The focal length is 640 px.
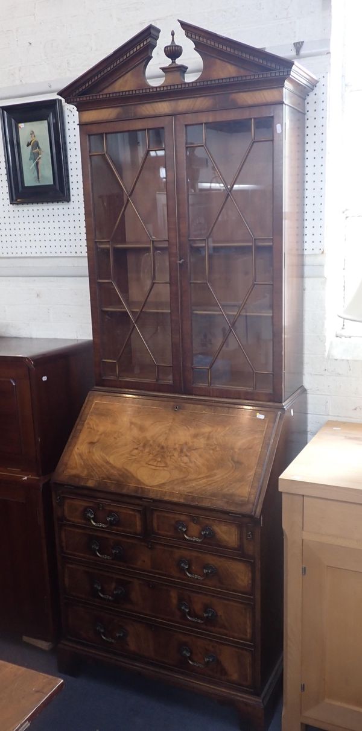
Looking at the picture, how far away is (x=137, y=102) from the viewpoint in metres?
2.27

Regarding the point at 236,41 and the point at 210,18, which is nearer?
the point at 236,41

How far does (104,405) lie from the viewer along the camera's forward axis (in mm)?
2549

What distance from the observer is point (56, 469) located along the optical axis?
247cm

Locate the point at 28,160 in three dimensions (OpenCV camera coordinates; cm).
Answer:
(-71, -96, 298)

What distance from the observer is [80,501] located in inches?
95.3

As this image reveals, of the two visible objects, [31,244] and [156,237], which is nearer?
[156,237]

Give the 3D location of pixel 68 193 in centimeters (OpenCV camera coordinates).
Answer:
(-52, -80, 294)

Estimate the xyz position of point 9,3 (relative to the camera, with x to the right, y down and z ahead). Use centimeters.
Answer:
(-79, -167, 293)

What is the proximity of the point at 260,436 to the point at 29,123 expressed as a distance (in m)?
1.84

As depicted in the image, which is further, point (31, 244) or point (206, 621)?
point (31, 244)

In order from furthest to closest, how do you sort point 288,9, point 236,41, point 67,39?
point 67,39
point 288,9
point 236,41

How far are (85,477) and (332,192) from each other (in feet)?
4.75

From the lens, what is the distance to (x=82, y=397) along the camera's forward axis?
2820 millimetres

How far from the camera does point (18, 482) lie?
103 inches

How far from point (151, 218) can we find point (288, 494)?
1.12m

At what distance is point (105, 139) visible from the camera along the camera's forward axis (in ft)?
7.82

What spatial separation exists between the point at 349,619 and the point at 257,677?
0.41m

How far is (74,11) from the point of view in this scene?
2801mm

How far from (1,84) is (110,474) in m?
1.96

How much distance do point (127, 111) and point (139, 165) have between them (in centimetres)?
19

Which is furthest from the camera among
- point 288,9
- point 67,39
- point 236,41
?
point 67,39

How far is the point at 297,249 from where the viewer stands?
7.76 ft
